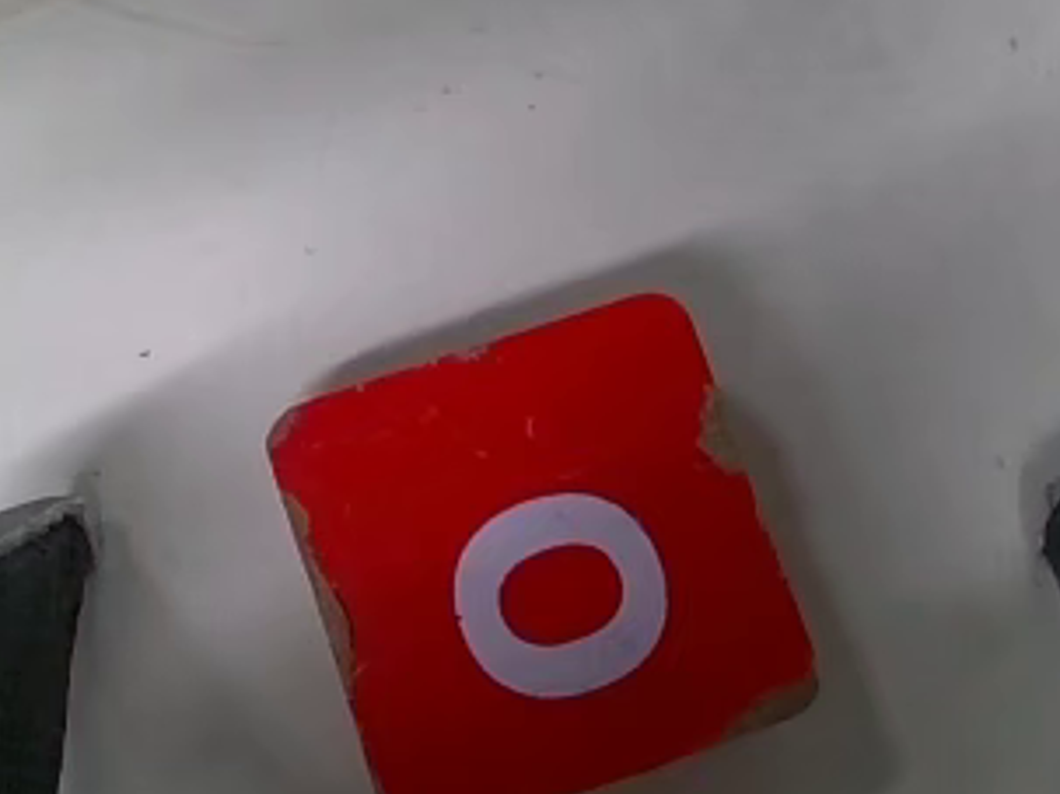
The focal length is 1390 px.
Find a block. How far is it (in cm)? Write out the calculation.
Location: (550, 585)
Opposite edges: (471, 350), (615, 781)
Span in the image = √((615 - 471)² + (781 - 350)²) = 454 px
Actual span ≈ 3.2 cm
Distance = focal length · actual span / span in the image = 1390 · 3.2 / 454 = 9.8 cm
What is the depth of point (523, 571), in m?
0.10
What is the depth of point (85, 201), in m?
0.11
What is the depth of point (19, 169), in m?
0.11
